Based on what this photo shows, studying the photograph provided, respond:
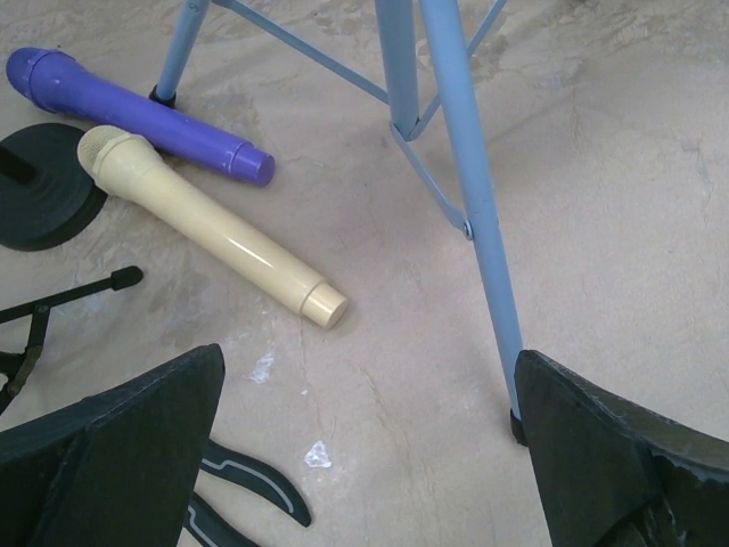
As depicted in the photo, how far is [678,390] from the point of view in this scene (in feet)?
0.984

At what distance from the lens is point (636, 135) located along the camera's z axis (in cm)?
35.8

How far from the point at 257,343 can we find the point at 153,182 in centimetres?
13.8

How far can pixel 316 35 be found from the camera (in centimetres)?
42.9

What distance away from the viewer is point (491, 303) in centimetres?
23.9

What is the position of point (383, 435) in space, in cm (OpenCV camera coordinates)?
(1.3, 10.5, 31.8)

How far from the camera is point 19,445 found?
3.03 inches

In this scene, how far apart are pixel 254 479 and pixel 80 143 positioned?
0.273 meters

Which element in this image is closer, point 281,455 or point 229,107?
point 281,455

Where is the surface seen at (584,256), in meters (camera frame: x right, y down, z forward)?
(0.155, -0.012, 0.335)

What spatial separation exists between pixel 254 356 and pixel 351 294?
0.080 m

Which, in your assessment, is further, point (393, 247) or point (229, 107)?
point (229, 107)

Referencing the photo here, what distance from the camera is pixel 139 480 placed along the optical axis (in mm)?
100

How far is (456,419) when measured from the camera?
1.031 ft

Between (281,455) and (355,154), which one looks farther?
(355,154)

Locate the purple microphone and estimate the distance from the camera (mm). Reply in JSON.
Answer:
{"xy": [137, 113], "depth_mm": 387}

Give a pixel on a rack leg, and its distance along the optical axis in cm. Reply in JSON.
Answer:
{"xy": [473, 194], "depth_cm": 20.8}

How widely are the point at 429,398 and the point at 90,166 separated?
29.6 centimetres

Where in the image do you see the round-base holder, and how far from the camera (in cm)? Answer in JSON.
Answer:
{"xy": [34, 199], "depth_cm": 39.2}

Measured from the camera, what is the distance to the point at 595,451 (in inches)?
3.51
